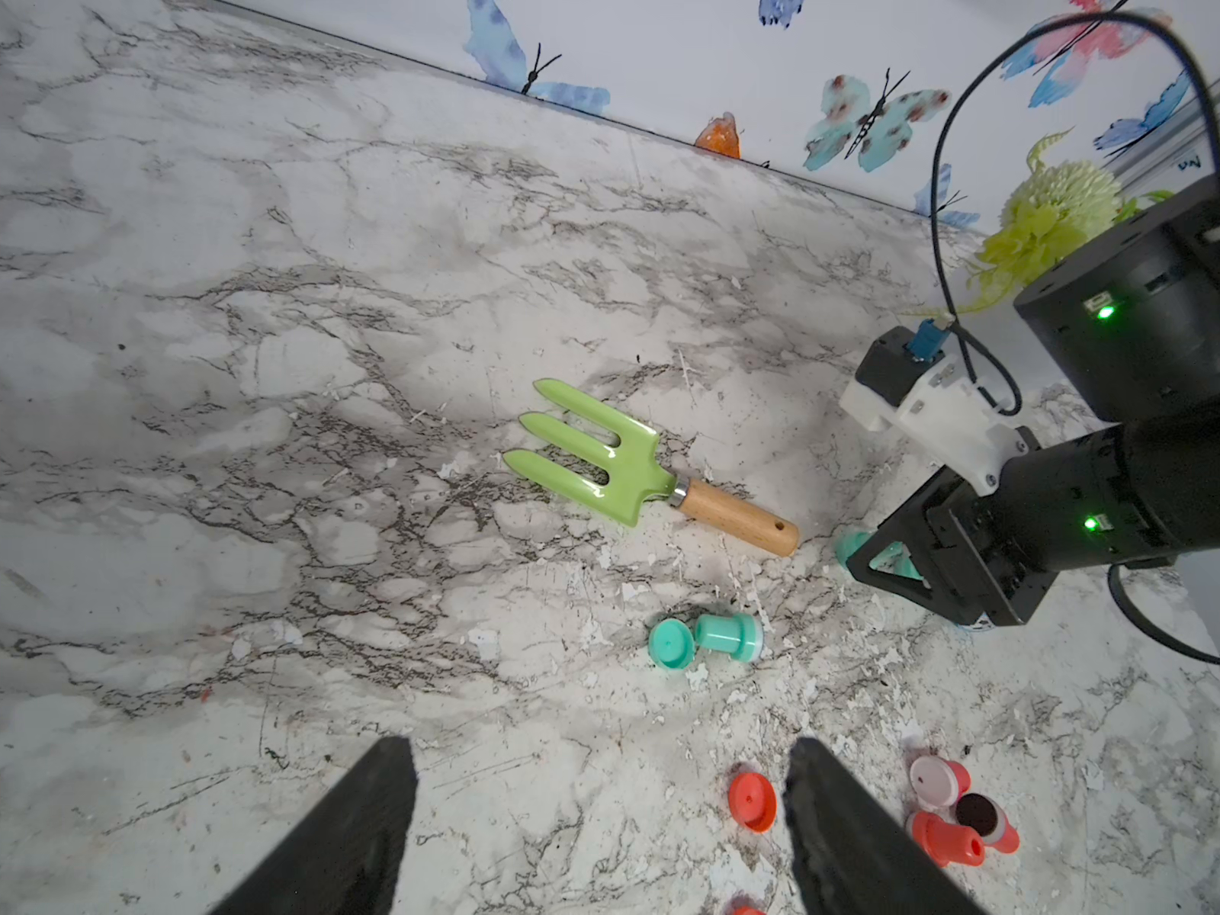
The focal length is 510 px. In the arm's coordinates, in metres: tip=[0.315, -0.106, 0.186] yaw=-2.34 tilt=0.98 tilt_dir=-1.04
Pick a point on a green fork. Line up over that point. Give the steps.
Green fork: pixel (640, 481)
Going straight down, the gripper lands at: (451, 746)
Error right in the image ≈ 0.098 m
Error up in the image ≈ 0.140 m
Image right, in the arm's axes = (cos(yaw), sin(yaw)) = (cos(-2.34), sin(-2.34)) = (-0.696, -0.718)
Image up, in the arm's axes = (-sin(yaw), cos(yaw)) = (0.718, -0.696)
Move = error right × image right + error up × image up = 0.098 × (-0.696, -0.718) + 0.140 × (0.718, -0.696) = (0.032, -0.168) m
New position = tip + move = (0.315, -0.106) + (0.032, -0.168) = (0.347, -0.274) m
Distance to move = √(0.032² + (-0.168)²) = 0.171 m
Lined up before moving (within 0.02 m)? 0.171 ≥ 0.02, so no
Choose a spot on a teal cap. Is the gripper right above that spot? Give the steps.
Teal cap: pixel (670, 643)
Going straight down, the gripper lands at: (451, 746)
Error right in the image ≈ 0.117 m
Error up in the image ≈ 0.049 m
Image right, in the arm's axes = (cos(yaw), sin(yaw)) = (cos(-2.34), sin(-2.34)) = (-0.696, -0.718)
Image up, in the arm's axes = (-sin(yaw), cos(yaw)) = (0.718, -0.696)
Move = error right × image right + error up × image up = 0.117 × (-0.696, -0.718) + 0.049 × (0.718, -0.696) = (-0.046, -0.118) m
New position = tip + move = (0.315, -0.106) + (-0.046, -0.118) = (0.269, -0.224) m
Distance to move = √((-0.046)² + (-0.118)²) = 0.127 m
Lined up (within 0.02 m)? 0.127 ≥ 0.02, so no
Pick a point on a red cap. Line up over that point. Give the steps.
Red cap: pixel (751, 792)
Going straight down, the gripper lands at: (451, 746)
Error right in the image ≈ 0.166 m
Error up in the image ≈ -0.022 m
Image right, in the arm's axes = (cos(yaw), sin(yaw)) = (cos(-2.34), sin(-2.34)) = (-0.696, -0.718)
Image up, in the arm's axes = (-sin(yaw), cos(yaw)) = (0.718, -0.696)
Move = error right × image right + error up × image up = 0.166 × (-0.696, -0.718) + (-0.022) × (0.718, -0.696) = (-0.131, -0.104) m
New position = tip + move = (0.315, -0.106) + (-0.131, -0.104) = (0.184, -0.210) m
Distance to move = √((-0.131)² + (-0.104)²) = 0.167 m
Lined up before moving (within 0.02 m)? 0.167 ≥ 0.02, so no
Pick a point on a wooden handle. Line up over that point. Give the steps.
Wooden handle: pixel (720, 509)
Going straight down, the gripper lands at: (451, 746)
Error right in the image ≈ 0.145 m
Error up in the image ≈ 0.122 m
Image right, in the arm's axes = (cos(yaw), sin(yaw)) = (cos(-2.34), sin(-2.34)) = (-0.696, -0.718)
Image up, in the arm's axes = (-sin(yaw), cos(yaw)) = (0.718, -0.696)
Move = error right × image right + error up × image up = 0.145 × (-0.696, -0.718) + 0.122 × (0.718, -0.696) = (-0.013, -0.189) m
New position = tip + move = (0.315, -0.106) + (-0.013, -0.189) = (0.302, -0.295) m
Distance to move = √((-0.013)² + (-0.189)²) = 0.189 m
Lined up before moving (within 0.02 m)? 0.189 ≥ 0.02, so no
